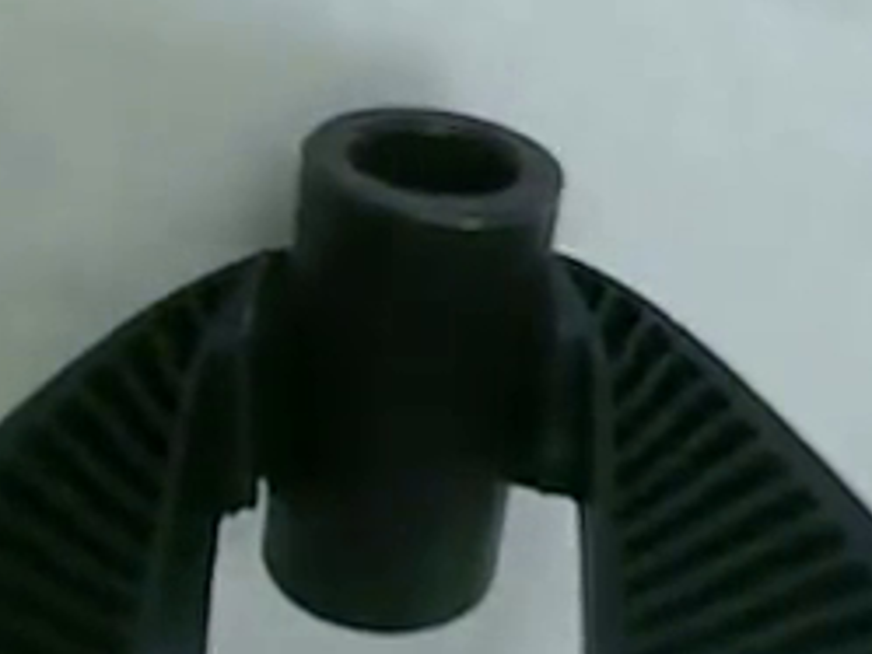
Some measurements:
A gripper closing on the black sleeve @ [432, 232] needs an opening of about 2.4 cm.
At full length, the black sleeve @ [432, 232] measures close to 4.1 cm.
